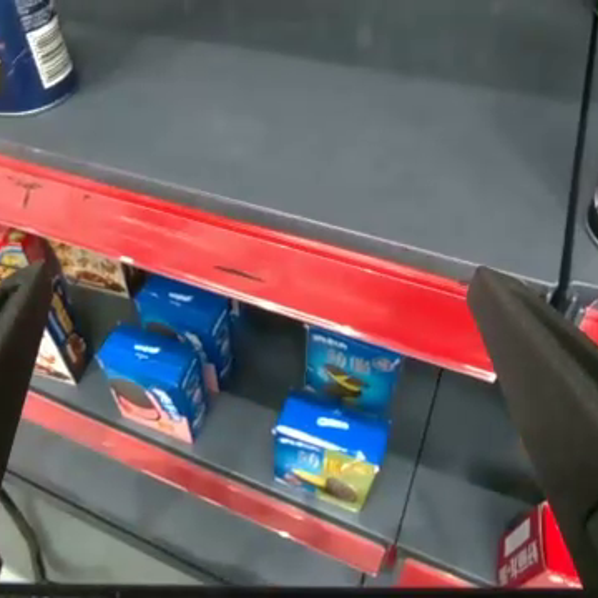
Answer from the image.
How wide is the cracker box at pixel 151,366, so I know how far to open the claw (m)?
0.121 meters
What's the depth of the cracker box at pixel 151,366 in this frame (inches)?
21.1 inches
